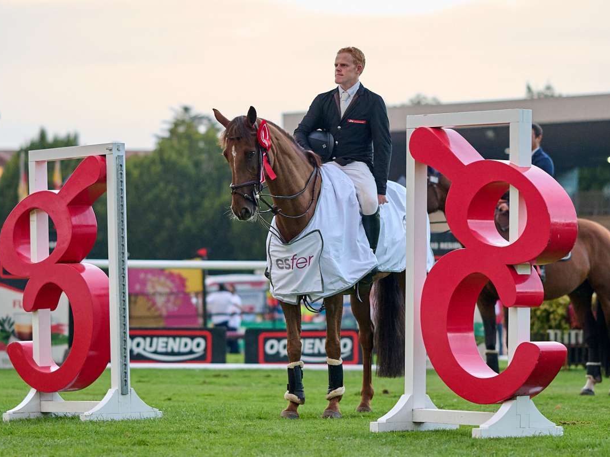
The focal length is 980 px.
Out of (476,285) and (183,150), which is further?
(183,150)

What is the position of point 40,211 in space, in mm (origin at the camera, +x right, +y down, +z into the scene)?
(-2129, -138, 7819)

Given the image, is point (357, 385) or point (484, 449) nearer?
point (484, 449)

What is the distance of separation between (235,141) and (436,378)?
7.96m

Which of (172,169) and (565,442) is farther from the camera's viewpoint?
(172,169)

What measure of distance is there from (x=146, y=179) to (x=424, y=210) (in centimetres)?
5234

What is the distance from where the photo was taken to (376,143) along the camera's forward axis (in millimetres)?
8157

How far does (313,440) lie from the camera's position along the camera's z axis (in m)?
6.08

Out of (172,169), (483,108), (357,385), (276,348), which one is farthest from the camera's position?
(172,169)

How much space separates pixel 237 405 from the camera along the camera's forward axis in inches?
355

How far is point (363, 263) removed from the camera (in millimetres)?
7828

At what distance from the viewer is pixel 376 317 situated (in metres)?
8.96

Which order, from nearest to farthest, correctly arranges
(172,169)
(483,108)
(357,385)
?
(357,385)
(483,108)
(172,169)

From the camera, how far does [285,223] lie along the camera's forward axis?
765 cm

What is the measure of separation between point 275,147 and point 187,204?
50.3 meters

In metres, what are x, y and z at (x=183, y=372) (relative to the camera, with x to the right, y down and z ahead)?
(-1.92, 2.28, 15.36)

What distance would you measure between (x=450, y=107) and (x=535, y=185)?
19329 mm

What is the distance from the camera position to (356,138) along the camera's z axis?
822cm

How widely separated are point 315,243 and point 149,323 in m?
11.0

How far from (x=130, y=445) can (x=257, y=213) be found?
201 centimetres

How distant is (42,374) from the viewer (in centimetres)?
759

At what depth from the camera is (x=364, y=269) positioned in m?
7.82

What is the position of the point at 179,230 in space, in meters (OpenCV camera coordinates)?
(-7.22, 0.10, 56.03)
